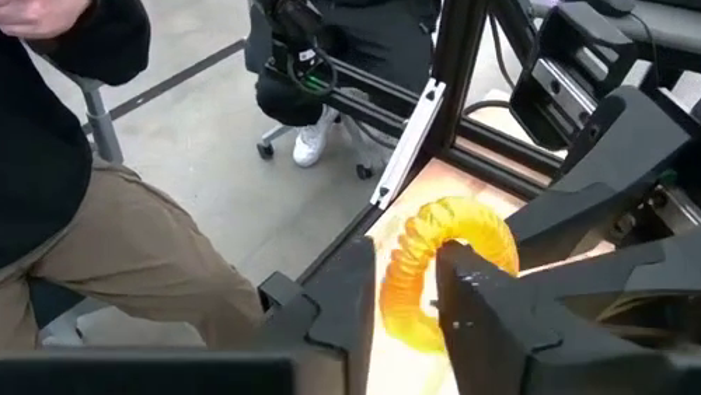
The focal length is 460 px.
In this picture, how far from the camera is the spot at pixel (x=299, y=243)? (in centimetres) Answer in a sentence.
Relative to the camera, the spot at pixel (x=299, y=243) sits at a depth of 147.1 cm.
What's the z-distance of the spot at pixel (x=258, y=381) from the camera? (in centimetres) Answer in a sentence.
The spot at pixel (x=258, y=381) is at a depth of 3.7 cm.
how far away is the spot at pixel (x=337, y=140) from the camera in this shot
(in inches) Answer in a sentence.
The distance between the lens and the spot at pixel (x=337, y=140) is 70.4 in.
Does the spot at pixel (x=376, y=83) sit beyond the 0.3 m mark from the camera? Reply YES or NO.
YES
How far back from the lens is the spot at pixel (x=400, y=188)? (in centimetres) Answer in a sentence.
The range from the camera to the spot at pixel (x=400, y=188) is 52.4 cm.
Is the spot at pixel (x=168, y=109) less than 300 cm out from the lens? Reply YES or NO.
YES
